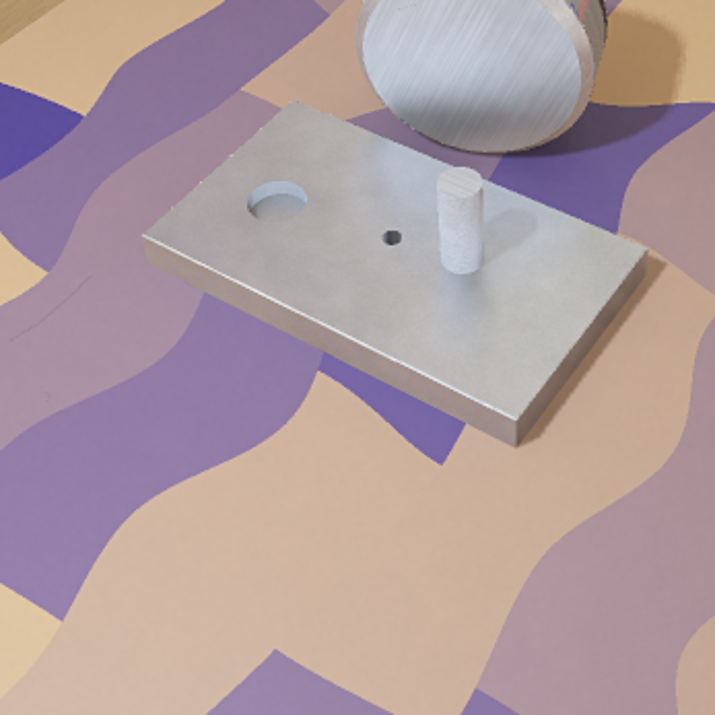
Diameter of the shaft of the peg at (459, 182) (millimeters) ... 14 millimetres
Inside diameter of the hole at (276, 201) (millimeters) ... 20 millimetres
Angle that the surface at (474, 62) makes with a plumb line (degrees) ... 0°
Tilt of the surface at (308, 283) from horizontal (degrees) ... 0°
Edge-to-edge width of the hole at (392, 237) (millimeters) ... 7 millimetres
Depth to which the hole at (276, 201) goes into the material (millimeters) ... 6 millimetres
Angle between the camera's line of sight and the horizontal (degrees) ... 50°
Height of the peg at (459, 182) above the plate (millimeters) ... 34 millimetres
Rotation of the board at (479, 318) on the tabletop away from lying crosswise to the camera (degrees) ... 36°
